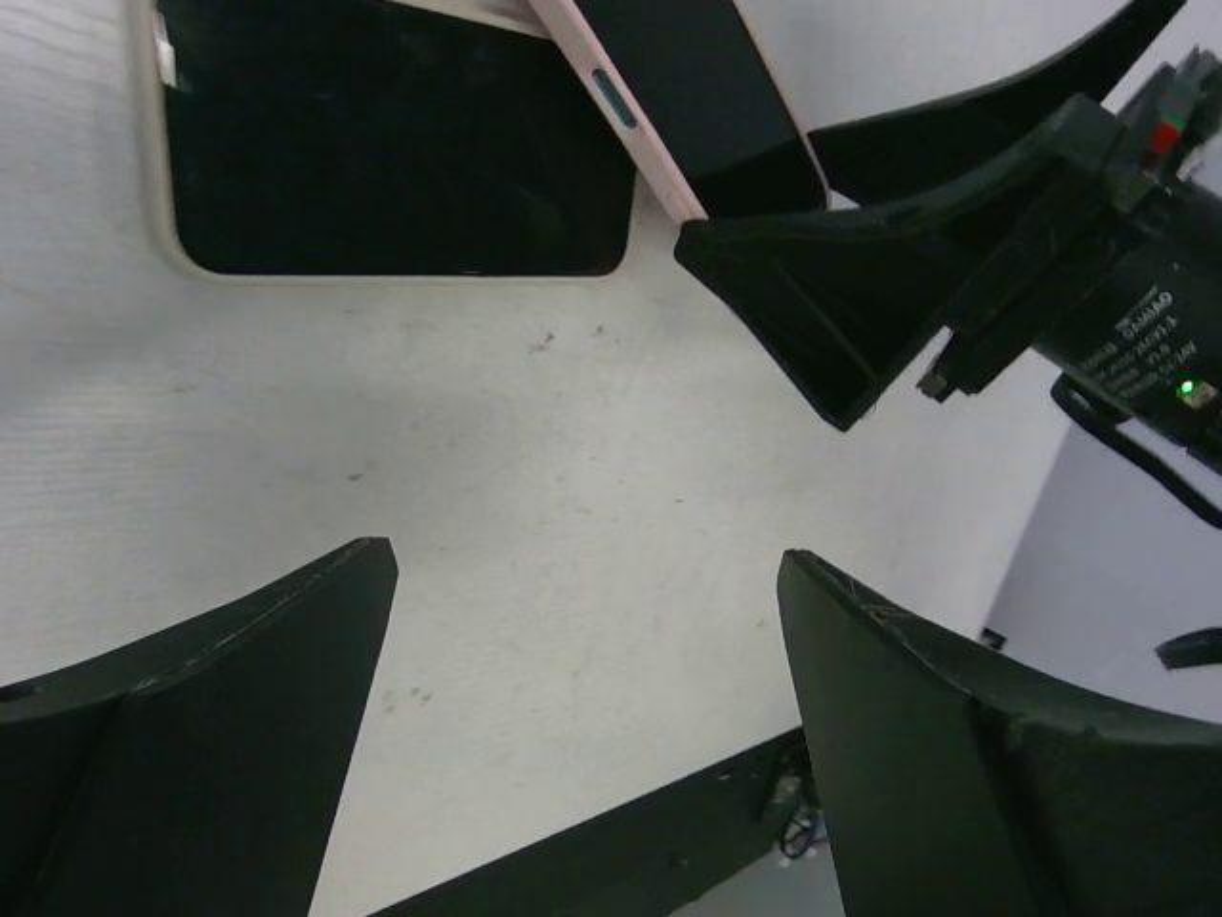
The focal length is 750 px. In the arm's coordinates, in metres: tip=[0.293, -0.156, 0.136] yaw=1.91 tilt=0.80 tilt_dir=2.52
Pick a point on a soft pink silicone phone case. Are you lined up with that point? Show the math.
Soft pink silicone phone case: at (663, 170)
Going straight down, the gripper lands at: (345, 388)
Gap right in the picture: about 0.095 m
Gap up in the picture: about 0.061 m
Picture right, in the arm's axes = (cos(yaw), sin(yaw)) = (cos(1.91), sin(1.91)) = (-0.333, 0.943)
Picture up, in the arm's axes = (-sin(yaw), cos(yaw)) = (-0.943, -0.333)
Move = gap right * picture right + gap up * picture up = 0.095 * (-0.333, 0.943) + 0.061 * (-0.943, -0.333) = (-0.089, 0.069) m
Target = tip + move = (0.293, -0.156) + (-0.089, 0.069) = (0.204, -0.087) m
Length of the move = sqrt((-0.089)^2 + 0.069^2) = 0.113 m
Lined up (within 0.02 m)? 0.113 >= 0.02, so no
